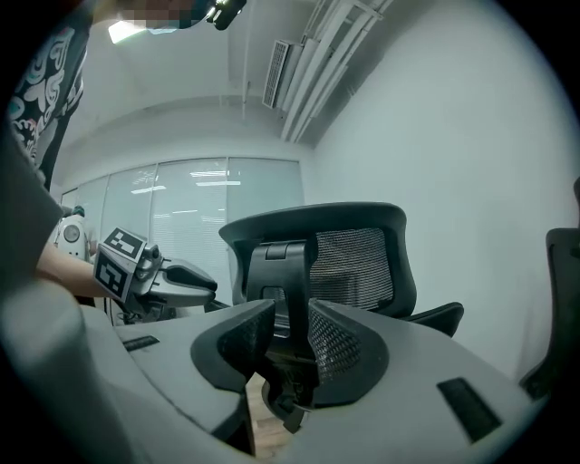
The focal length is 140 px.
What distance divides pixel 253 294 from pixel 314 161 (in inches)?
91.36

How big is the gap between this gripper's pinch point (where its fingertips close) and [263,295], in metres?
0.030

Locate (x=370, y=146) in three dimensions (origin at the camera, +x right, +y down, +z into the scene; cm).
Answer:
(74.3, -79.4, 105.5)

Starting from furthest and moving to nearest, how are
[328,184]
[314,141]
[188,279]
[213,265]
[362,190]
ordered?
[314,141] → [328,184] → [213,265] → [362,190] → [188,279]

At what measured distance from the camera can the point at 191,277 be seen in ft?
0.699

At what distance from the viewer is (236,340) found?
6.2 cm

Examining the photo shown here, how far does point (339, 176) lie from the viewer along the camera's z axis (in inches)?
61.16

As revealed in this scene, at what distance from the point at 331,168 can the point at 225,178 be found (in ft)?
4.693

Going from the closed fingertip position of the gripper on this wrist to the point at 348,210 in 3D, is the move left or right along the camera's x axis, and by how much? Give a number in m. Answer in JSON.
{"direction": "right", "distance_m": 0.061}

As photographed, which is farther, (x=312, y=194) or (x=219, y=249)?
(x=312, y=194)

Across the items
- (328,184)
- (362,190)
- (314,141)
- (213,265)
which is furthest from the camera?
(314,141)

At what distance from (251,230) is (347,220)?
0.110 metres

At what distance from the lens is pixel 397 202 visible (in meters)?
0.885

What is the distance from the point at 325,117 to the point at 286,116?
26.89 inches

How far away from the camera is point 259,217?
5.83 inches

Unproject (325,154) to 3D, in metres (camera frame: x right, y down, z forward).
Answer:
(0.501, -1.097, 1.778)

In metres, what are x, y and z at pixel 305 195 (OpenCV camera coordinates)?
(0.222, -0.527, 1.969)

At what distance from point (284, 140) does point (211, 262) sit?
2079 mm

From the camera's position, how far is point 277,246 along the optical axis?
142 mm

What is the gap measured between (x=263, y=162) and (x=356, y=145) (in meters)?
1.256

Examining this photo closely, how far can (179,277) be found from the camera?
0.665ft

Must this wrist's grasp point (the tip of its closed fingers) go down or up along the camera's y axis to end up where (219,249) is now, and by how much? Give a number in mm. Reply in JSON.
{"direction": "down", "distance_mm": 178}

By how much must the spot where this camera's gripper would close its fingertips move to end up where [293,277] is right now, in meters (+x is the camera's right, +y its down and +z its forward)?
(0.009, -0.009, 0.020)

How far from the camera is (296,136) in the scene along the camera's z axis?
1872 millimetres

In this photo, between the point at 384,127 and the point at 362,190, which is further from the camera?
the point at 362,190

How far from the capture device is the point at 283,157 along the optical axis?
1.927 m

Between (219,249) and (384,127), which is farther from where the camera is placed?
(219,249)
